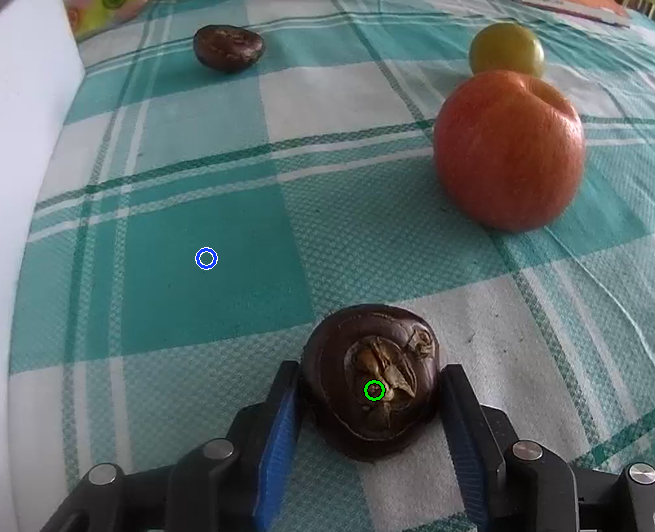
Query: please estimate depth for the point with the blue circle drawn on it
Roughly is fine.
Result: 154 mm.
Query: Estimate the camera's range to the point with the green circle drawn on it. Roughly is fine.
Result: 97 mm.
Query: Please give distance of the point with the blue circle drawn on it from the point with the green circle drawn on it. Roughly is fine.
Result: 89 mm.
